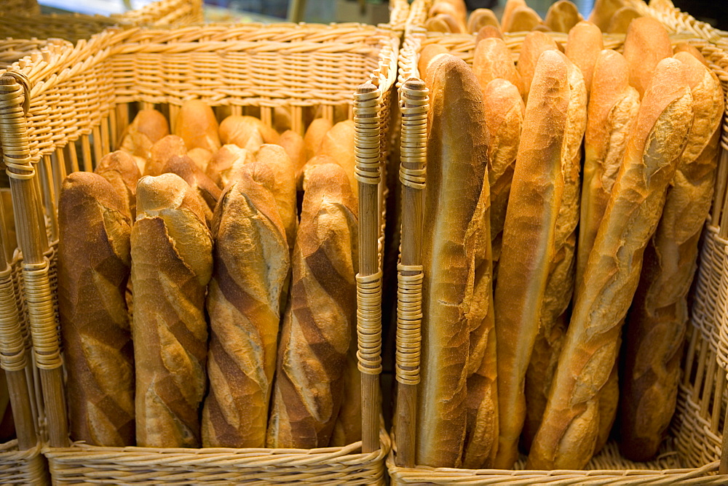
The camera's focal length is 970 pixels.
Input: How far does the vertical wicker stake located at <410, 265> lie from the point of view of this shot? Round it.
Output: 103 centimetres
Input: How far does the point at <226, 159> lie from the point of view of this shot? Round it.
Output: 119 centimetres
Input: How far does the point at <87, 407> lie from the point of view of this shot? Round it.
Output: 111 centimetres
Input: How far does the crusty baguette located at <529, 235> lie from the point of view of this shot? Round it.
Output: 107 centimetres
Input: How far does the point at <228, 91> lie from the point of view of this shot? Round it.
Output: 136 centimetres
